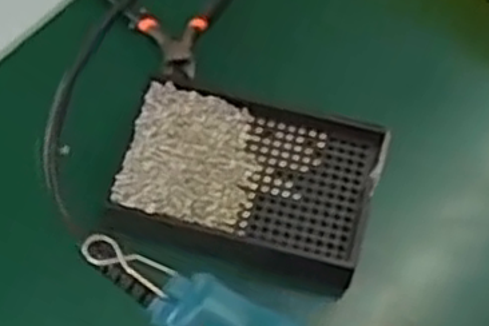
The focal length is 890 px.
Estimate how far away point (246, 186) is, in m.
0.47
